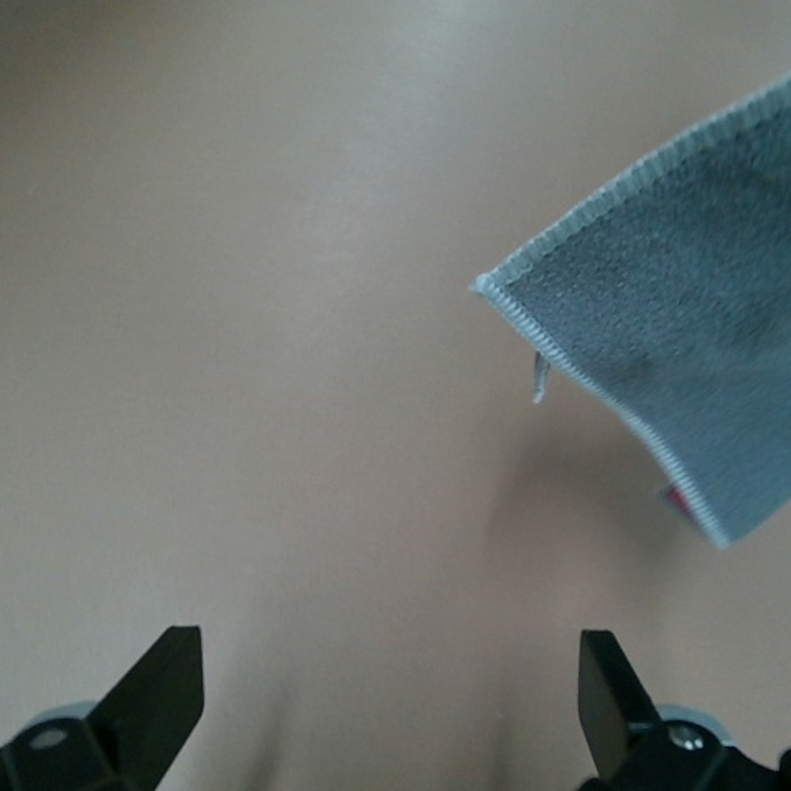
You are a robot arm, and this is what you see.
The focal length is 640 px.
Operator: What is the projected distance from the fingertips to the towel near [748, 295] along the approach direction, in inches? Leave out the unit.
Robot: 2.3
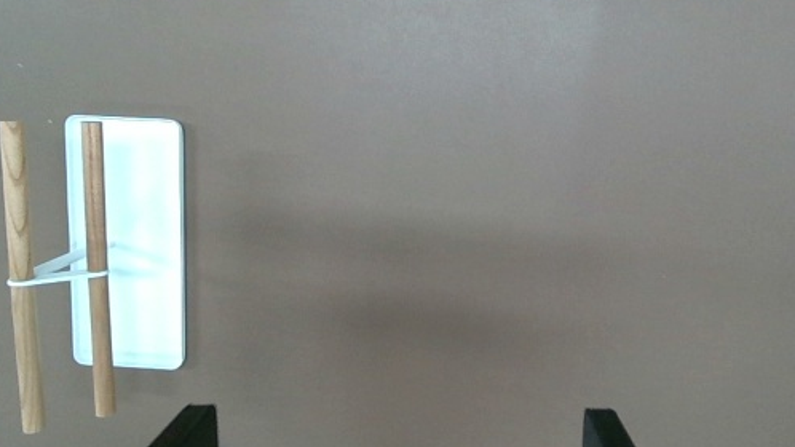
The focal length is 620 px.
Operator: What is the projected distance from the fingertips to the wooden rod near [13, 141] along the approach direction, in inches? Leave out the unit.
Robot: 9.7
